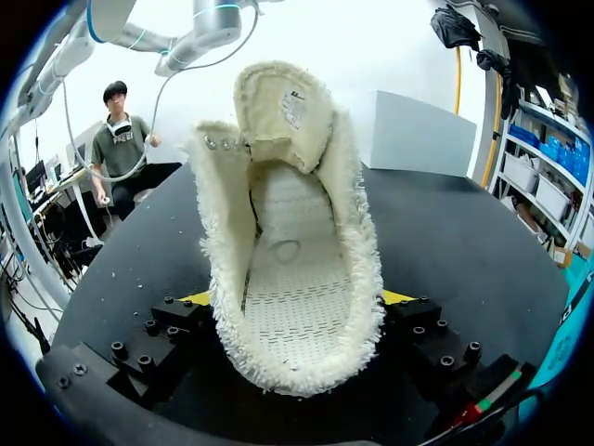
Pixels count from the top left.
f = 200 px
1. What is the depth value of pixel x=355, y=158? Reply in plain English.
Pixel x=355, y=158 is at a depth of 9.2 cm.
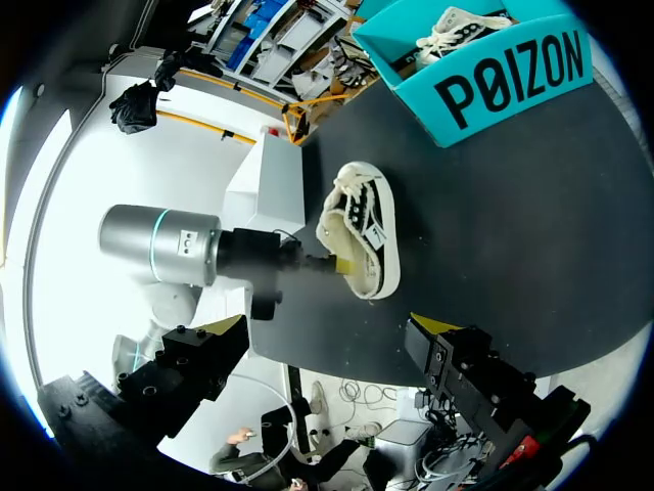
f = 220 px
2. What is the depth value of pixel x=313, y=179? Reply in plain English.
Pixel x=313, y=179 is at a depth of 57.9 cm.
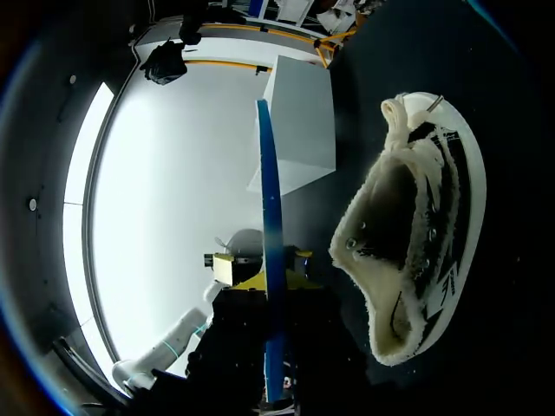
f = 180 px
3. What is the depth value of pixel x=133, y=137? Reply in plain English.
Pixel x=133, y=137 is at a depth of 127.7 cm.
